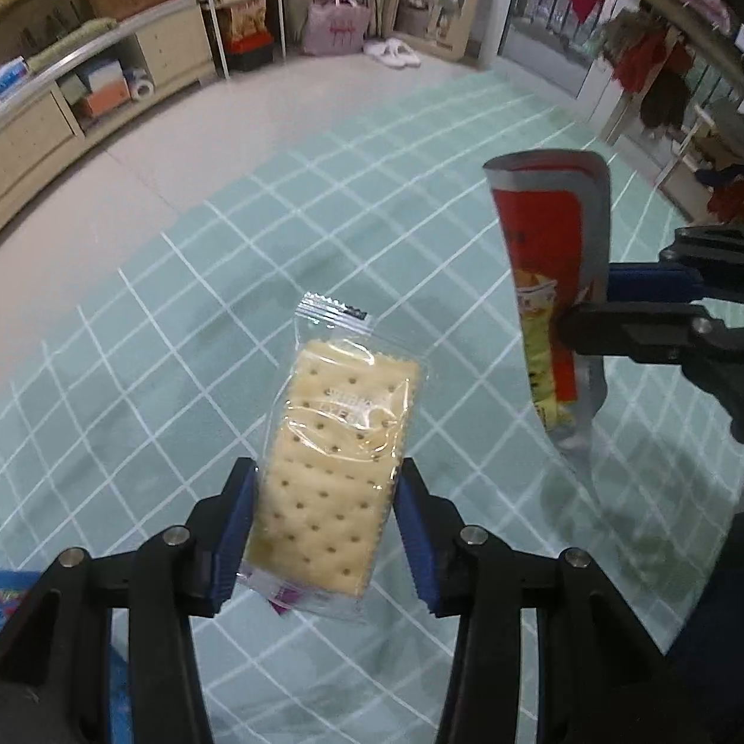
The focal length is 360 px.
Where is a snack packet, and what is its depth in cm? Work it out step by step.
Location: (337, 426)
Edge pixels: (266, 442), (396, 475)
Size in pixels = sqrt((396 - 266)^2 + (475 - 442)^2) = 134 px
True size ≈ 4.2 cm
Distance from the camera = focal length * true size / size in pixels = 360 * 4.2 / 134 = 11.3 cm
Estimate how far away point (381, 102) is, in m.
0.986
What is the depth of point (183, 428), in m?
0.210
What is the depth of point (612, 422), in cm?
20.2
